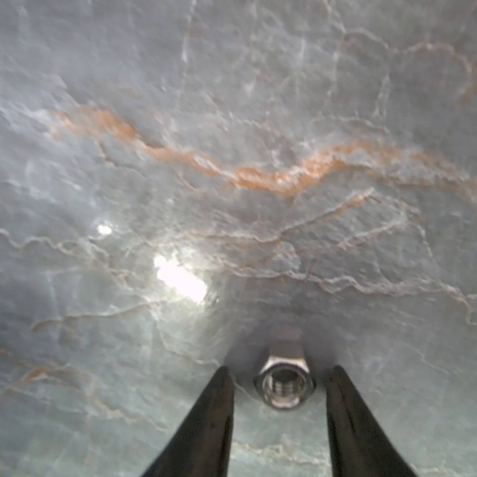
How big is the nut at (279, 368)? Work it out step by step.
True size ≈ 2.2 cm
Opposite edges: (271, 344), (293, 408)
Apparent size = √((293 - 271)² + (408 - 344)²) = 68 px
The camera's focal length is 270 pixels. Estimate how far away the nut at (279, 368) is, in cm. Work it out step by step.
Distance from the camera = focal length × true size / apparent size = 270 × 2.2 / 68 = 8.7 cm
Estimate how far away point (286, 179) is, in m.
0.080
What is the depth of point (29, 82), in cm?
7.5
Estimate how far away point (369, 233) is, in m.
0.084
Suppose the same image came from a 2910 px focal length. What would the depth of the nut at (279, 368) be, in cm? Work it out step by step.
Distance from the camera = focal length × true size / apparent size = 2910 × 2.2 / 68 = 94.1 cm
